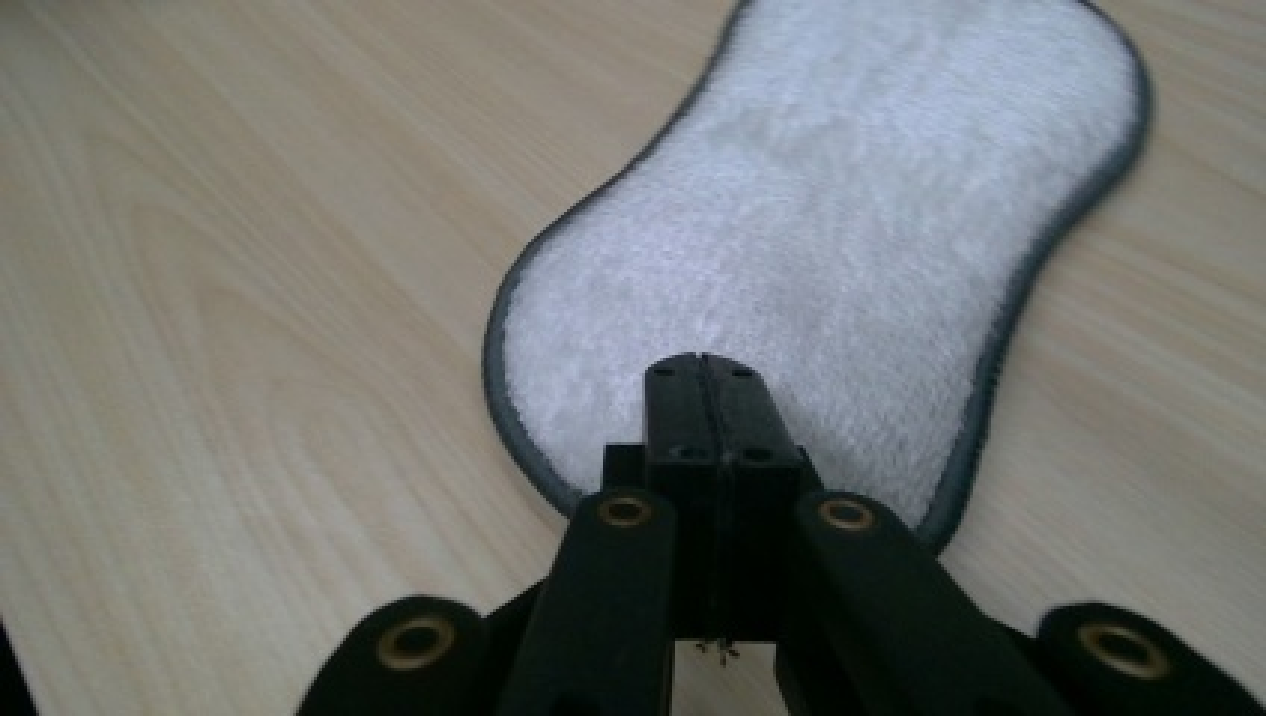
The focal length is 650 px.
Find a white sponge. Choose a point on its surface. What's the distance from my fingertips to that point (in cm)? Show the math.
Where the fingertips would meet: pixel (683, 395), depth ≈ 11.2 cm
White sponge: pixel (900, 138), depth ≈ 15.8 cm
Forward = object depth − fingertip depth = 15.8 − 11.2 = 4.6 cm
Right of the fingertips ≈ 5.7 cm
Down from the fingertips ≈ -6.0 cm
Distance = √(forward² + right² + down²) = √(4.6² + 5.7² + (-6.0)²) = 9.5 cm
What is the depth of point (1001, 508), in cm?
11.9
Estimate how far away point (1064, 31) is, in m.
0.164
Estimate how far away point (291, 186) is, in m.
0.177
